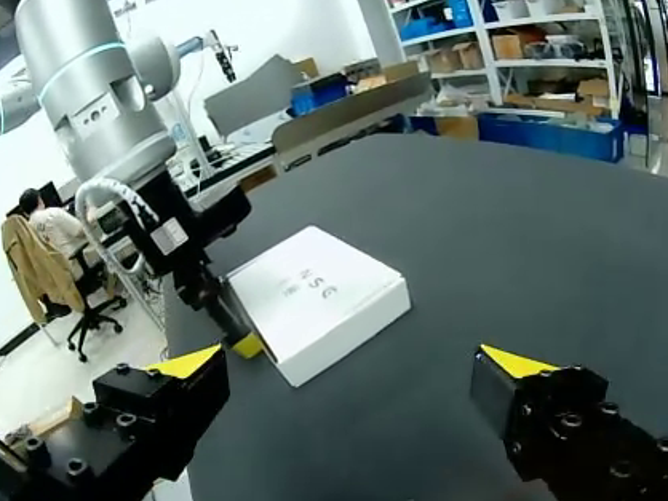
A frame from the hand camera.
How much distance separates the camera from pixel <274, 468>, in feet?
0.7
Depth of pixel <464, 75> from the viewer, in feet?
9.8
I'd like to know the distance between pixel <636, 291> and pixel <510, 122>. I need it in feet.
8.1
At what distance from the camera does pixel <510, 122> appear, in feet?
7.2
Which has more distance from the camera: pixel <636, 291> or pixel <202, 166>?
pixel <202, 166>
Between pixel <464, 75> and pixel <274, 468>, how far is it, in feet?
12.1
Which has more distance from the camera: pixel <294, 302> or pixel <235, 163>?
pixel <235, 163>
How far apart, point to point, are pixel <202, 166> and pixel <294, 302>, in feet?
4.2
